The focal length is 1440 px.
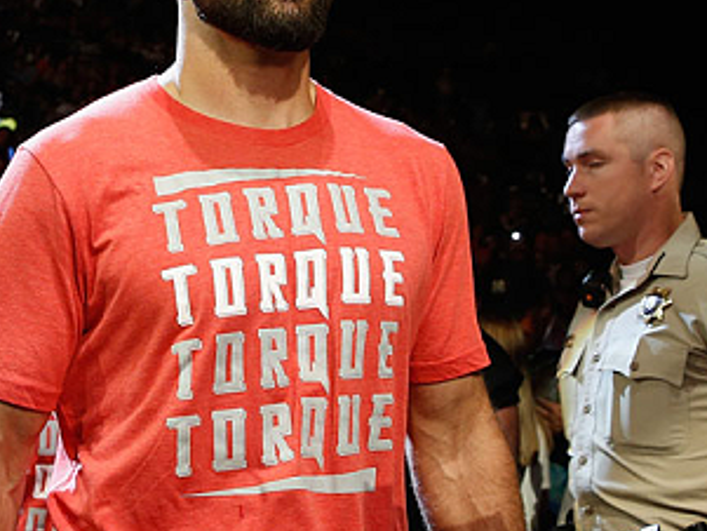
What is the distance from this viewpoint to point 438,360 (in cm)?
213

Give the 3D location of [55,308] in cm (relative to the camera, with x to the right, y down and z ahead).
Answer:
(-37, 5, 184)

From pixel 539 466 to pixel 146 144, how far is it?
3468mm

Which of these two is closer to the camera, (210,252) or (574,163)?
(210,252)

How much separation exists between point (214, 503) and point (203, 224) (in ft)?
1.17

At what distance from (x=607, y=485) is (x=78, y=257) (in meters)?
1.79

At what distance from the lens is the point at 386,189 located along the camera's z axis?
206 cm

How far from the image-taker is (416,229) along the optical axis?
6.76 feet

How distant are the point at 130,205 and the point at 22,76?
506 inches

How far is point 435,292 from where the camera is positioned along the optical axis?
2.13 meters

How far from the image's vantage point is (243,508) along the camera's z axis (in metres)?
1.83

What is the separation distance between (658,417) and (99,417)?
1667 mm

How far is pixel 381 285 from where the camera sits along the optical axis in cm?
196

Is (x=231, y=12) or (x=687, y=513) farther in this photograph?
(x=687, y=513)

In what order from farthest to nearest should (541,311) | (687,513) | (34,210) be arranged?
1. (541,311)
2. (687,513)
3. (34,210)

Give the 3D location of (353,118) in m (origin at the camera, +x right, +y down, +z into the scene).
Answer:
(0.00, -0.22, 2.13)

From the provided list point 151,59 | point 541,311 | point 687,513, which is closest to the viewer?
point 687,513

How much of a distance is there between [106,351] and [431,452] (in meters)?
0.53

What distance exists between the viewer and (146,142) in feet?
6.32

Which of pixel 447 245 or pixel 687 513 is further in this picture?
pixel 687 513

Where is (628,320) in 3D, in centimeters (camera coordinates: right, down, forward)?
(65, 13, 335)

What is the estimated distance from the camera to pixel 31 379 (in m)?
1.82

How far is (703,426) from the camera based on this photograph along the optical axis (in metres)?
3.20
